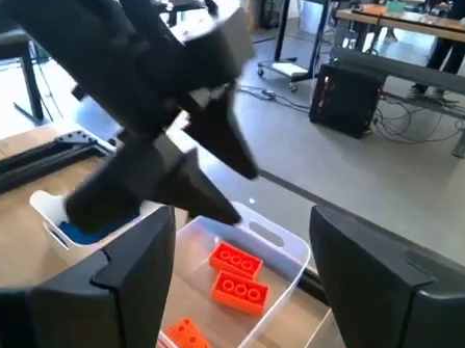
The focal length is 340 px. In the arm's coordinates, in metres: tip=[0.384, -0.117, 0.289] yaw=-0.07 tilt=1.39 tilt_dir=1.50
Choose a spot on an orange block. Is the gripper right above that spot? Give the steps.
Orange block: pixel (183, 332)
Spot straight below the gripper: below the image
Error right in the image ≈ -0.034 m
Error up in the image ≈ 0.130 m
Image right, in the arm's axes = (cos(yaw), sin(yaw)) = (cos(-0.07), sin(-0.07)) = (0.998, -0.070)
Image up, in the arm's axes = (-sin(yaw), cos(yaw)) = (0.070, 0.998)
Move = error right * image right + error up * image up = -0.034 * (0.998, -0.070) + 0.130 * (0.070, 0.998) = (-0.025, 0.132) m
Goal = tip + move = (0.384, -0.117) + (-0.025, 0.132) = (0.359, 0.015) m
Length of the move = sqrt((-0.025)^2 + 0.132^2) = 0.134 m
Lined up (within 0.02 m)? 0.134 >= 0.02, so no
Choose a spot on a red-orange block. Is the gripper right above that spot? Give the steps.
Red-orange block: pixel (234, 261)
Spot straight below the gripper: below the image
Error right in the image ≈ 0.026 m
Error up in the image ≈ 0.240 m
Image right, in the arm's axes = (cos(yaw), sin(yaw)) = (cos(-0.07), sin(-0.07)) = (0.998, -0.070)
Image up, in the arm's axes = (-sin(yaw), cos(yaw)) = (0.070, 0.998)
Move = error right * image right + error up * image up = 0.026 * (0.998, -0.070) + 0.240 * (0.070, 0.998) = (0.043, 0.238) m
Goal = tip + move = (0.384, -0.117) + (0.043, 0.238) = (0.427, 0.121) m
Length of the move = sqrt(0.043^2 + 0.238^2) = 0.242 m
Lined up (within 0.02 m)? 0.242 >= 0.02, so no
